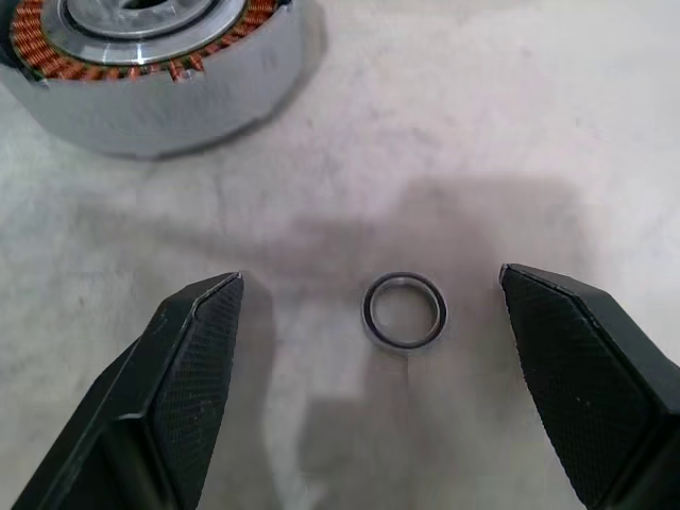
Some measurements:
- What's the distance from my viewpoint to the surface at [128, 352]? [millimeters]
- 68 mm
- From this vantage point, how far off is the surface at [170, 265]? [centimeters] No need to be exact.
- 11 cm
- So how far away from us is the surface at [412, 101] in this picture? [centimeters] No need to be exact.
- 14 cm
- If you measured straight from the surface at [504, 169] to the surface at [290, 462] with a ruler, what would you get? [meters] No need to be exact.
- 0.10 m
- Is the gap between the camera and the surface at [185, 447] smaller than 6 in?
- Yes
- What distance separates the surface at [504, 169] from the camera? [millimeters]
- 128 mm
